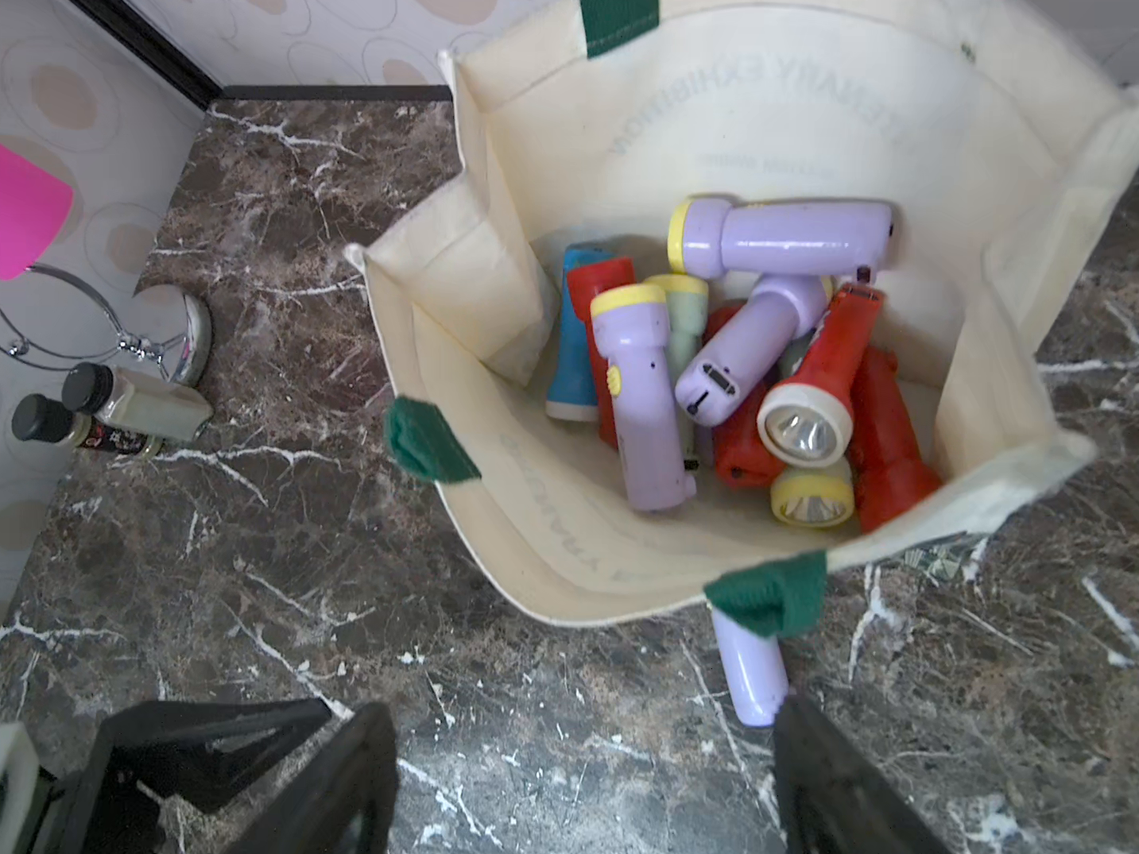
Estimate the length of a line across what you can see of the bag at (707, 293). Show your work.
Real span ≈ 25.9 cm
Opposite edges: (368, 293), (1067, 293)
Span in the image = 1067 − 368 = 699 px
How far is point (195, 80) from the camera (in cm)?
67.7
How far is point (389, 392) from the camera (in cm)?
49.3
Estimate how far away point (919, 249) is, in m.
0.285
